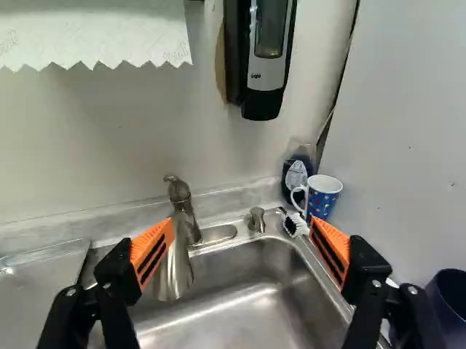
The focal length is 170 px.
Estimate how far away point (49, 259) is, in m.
0.429
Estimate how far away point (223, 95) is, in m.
0.416
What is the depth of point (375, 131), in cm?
36.4
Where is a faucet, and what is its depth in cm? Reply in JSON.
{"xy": [173, 276], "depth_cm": 22.0}
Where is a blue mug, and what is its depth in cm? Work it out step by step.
Location: (322, 189)
Opposite edges: (307, 181), (330, 211)
Size in the image = √((330 - 307)² + (211 - 181)²) = 38 px
True size ≈ 10.5 cm
Depth = focal length · true size / size in the image = 170 · 10.5 / 38 = 47.0 cm
